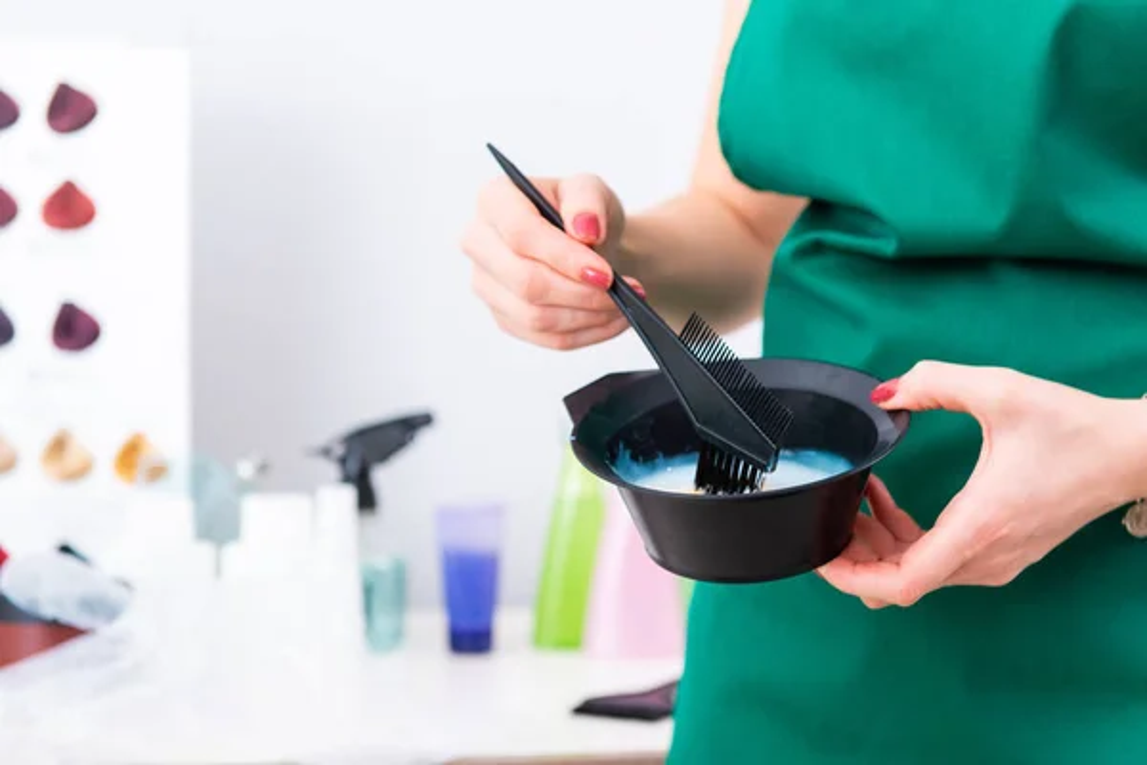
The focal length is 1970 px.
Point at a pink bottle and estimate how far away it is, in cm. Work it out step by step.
Position in the image: (631, 595)
Opposite edges: (608, 488), (643, 656)
Apparent size = √((643 - 608)² + (656 - 488)²) = 172 px
Real size ≈ 13.7 cm
Depth = focal length × real size / apparent size = 1970 × 13.7 / 172 = 156.9 cm
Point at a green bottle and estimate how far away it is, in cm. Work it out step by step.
Position in the image: (568, 557)
Opposite edges: (555, 647), (572, 450)
Apparent size = √((572 - 555)² + (647 - 450)²) = 198 px
Real size ≈ 16.0 cm
Depth = focal length × real size / apparent size = 1970 × 16.0 / 198 = 159.2 cm
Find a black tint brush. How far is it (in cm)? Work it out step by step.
Position in the image: (700, 381)
Opposite edges: (486, 144), (773, 469)
Apparent size = √((773 - 486)² + (469 - 144)²) = 434 px
Real size ≈ 22.7 cm
Depth = focal length × real size / apparent size = 1970 × 22.7 / 434 = 103.0 cm
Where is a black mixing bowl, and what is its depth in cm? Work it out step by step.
Position in the image: (746, 515)
Opposite edges: (578, 458), (868, 473)
Apparent size = √((868 - 578)² + (473 - 458)²) = 290 px
Real size ≈ 14.8 cm
Depth = focal length × real size / apparent size = 1970 × 14.8 / 290 = 100.5 cm
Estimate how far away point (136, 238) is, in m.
1.549
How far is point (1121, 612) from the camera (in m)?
1.061
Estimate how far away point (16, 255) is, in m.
1.543
